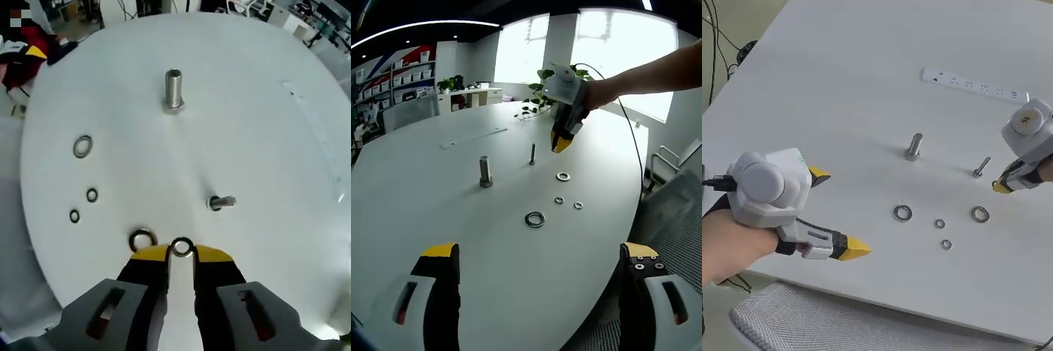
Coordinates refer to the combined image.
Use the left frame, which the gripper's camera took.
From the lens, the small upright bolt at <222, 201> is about 15.5 cm away.
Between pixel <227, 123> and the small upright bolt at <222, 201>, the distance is 12.0 cm.
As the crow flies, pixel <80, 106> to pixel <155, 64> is 15.6 cm.
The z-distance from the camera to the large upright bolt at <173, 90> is 16.7 cm.
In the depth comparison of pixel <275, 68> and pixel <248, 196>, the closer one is pixel <248, 196>.
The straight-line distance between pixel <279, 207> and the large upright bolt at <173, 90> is 21.2 cm.
